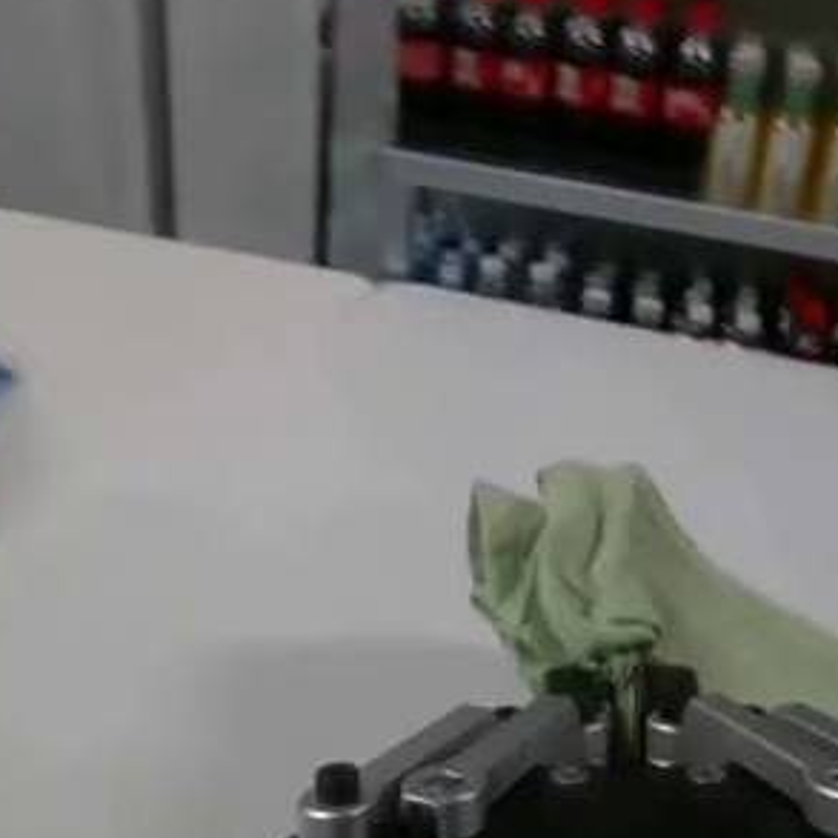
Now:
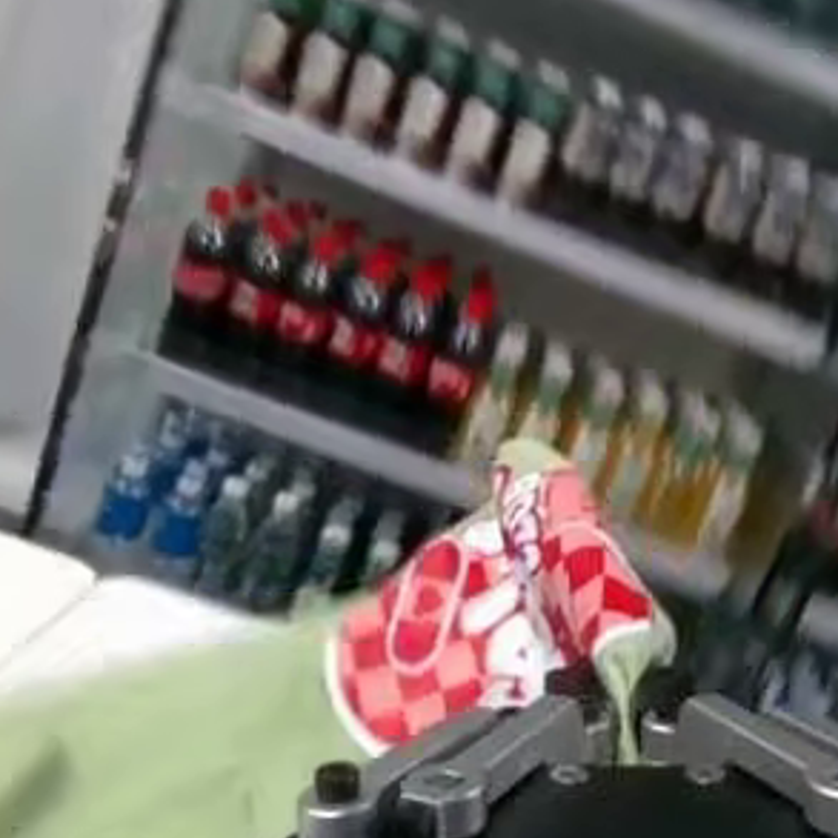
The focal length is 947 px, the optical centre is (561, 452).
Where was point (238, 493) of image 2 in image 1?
[496, 269]
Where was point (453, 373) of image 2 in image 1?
[690, 98]
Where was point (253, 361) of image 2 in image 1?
[488, 132]
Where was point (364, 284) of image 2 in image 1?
[582, 24]
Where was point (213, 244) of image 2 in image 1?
[423, 17]
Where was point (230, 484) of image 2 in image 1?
[487, 263]
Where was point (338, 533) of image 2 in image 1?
[600, 295]
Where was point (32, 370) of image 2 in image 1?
[296, 212]
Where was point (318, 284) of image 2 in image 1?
[535, 35]
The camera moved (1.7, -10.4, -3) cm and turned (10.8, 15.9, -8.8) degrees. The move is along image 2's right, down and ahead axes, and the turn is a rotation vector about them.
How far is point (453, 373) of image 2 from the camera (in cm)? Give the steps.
Match in image 1: (690, 98)
Lens distortion: small
With the camera's turn undone = (690, 98) rotated by (-10.8, -15.9, 8.8) degrees = (463, 294)
Shift in y = 294 - 373 = -79 px
Pixels from centre = 294 - 452 = -158 px
Depth = (focal length × move down - pixels from centre × move ahead) / shift = (947 × (-10.4) - (-158) × (-3)) / (-79) = (-9848.8 - 474) / (-79) = -10322.8 / (-79) = 130.7 cm
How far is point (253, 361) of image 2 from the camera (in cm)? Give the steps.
Match in image 1: (488, 132)
Lens distortion: small
With the camera's turn undone = (488, 132) rotated by (-10.8, -15.9, 8.8) degrees = (259, 282)
Shift in y = 282 - 361 = -79 px
Pixels from centre = 282 - 452 = -170 px
Depth = (focal length × move down - pixels from centre × move ahead) / shift = (947 × (-10.4) - (-170) × (-3)) / (-79) = (-9848.8 - 510) / (-79) = -10358.8 / (-79) = 131.1 cm
